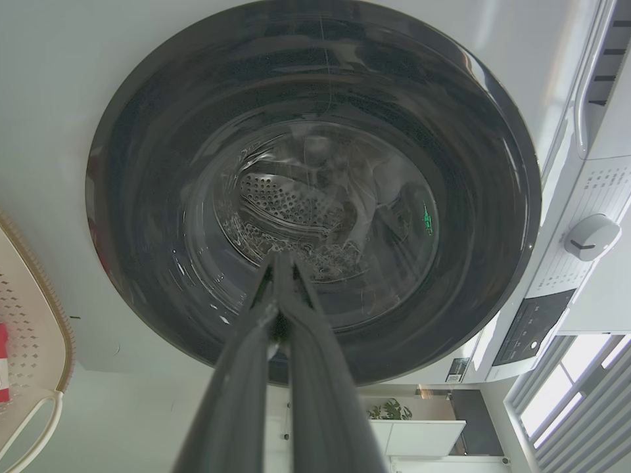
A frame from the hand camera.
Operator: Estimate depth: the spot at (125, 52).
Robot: 273 millimeters
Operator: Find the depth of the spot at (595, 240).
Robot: 390 millimeters
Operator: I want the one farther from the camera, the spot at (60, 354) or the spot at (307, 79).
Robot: the spot at (60, 354)
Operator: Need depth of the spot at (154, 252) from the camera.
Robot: 364 millimeters
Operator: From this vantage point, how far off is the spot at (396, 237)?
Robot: 395 millimeters
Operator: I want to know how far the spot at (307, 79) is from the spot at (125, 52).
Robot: 166 millimeters
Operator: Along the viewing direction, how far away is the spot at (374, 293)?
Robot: 436 millimeters
